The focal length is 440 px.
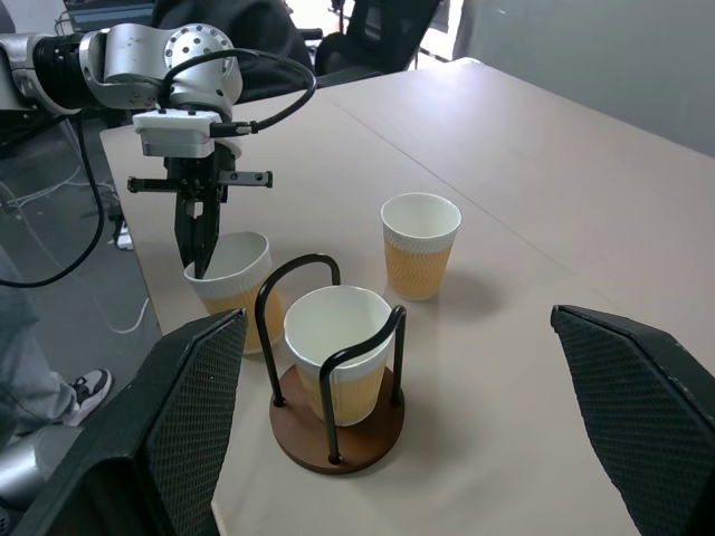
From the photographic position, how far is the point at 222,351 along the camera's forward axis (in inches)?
3.44

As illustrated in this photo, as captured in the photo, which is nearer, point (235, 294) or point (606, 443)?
point (606, 443)

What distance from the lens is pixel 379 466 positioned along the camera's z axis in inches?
12.09

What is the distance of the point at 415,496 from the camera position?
0.956ft

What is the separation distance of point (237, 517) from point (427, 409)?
0.499 feet

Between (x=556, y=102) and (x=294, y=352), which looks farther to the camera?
(x=556, y=102)

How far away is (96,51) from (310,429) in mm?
337

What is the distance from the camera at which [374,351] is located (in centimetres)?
26.6

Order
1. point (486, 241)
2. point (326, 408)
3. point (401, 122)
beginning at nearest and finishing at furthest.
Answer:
point (326, 408) < point (486, 241) < point (401, 122)

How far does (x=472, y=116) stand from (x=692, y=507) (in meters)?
0.780

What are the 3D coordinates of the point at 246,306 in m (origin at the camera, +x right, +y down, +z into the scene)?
(-0.084, 0.031, 0.351)

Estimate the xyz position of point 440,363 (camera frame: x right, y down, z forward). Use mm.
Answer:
(74, 79, 367)

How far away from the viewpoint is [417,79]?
903 millimetres

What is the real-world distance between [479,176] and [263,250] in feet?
1.198

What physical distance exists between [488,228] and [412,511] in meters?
0.329

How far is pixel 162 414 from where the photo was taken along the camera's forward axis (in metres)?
0.062

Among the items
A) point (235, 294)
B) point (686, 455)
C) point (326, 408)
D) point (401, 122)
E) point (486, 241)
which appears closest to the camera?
point (686, 455)

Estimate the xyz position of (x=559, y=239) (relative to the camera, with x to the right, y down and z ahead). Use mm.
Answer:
(233, -32, 494)

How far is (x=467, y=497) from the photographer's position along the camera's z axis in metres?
0.291

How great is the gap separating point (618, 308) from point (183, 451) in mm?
437

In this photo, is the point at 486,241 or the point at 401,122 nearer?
the point at 486,241

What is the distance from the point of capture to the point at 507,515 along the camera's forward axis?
0.925ft

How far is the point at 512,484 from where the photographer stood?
0.296m
